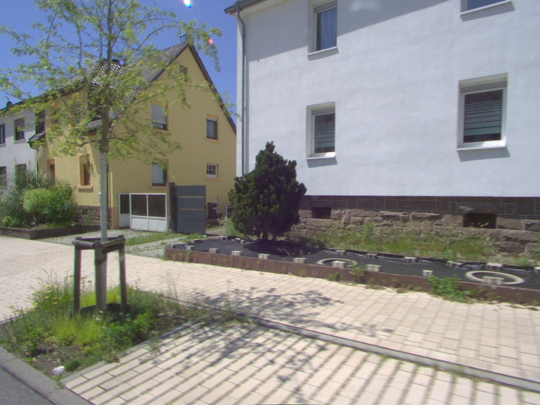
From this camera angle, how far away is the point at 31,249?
1068cm

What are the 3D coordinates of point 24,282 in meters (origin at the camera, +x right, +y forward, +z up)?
(-4.64, 6.49, -1.46)

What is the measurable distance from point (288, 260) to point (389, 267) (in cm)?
205

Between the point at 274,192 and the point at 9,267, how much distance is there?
6.40m

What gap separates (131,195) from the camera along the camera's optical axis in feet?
48.7

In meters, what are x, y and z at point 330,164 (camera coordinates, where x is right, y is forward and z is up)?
(1.63, 8.84, 0.98)

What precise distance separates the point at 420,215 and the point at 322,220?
257 cm

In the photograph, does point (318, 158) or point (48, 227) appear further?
point (48, 227)

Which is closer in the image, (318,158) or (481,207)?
(481,207)

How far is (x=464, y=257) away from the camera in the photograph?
646 centimetres

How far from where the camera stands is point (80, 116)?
3648mm

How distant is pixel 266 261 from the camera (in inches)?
255

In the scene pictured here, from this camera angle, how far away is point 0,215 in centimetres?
1606

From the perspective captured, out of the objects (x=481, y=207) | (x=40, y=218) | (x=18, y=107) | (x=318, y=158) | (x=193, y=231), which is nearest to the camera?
(x=18, y=107)

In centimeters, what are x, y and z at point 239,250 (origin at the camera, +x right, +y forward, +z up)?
(-72, 804, -112)

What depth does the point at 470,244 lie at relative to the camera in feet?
22.2

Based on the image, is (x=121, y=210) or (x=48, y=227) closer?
(x=48, y=227)

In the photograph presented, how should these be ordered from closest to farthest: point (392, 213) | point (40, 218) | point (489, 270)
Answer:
point (489, 270) < point (392, 213) < point (40, 218)

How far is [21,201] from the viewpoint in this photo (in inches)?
628

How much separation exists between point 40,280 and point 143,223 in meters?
7.88

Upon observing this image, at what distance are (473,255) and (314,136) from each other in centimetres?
502

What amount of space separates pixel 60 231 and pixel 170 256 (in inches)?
341

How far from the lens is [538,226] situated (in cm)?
624
